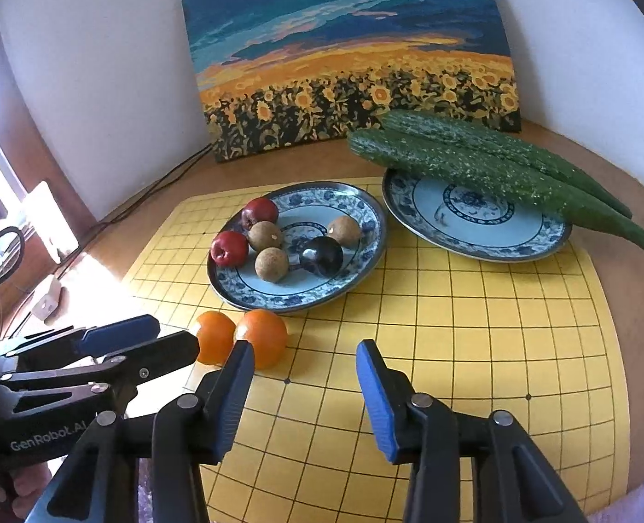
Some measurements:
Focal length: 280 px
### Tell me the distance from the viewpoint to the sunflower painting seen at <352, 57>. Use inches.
Somewhere near 12.7 in.

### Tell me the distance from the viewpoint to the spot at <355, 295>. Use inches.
Somewhere near 7.4 in.

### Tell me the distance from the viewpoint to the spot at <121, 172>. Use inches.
Somewhere near 17.0 in.

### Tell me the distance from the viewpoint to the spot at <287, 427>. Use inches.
Somewhere near 5.3 in.

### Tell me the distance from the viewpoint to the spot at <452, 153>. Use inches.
Somewhere near 7.8 in.

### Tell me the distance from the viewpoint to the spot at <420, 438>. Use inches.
Somewhere near 2.5 in.

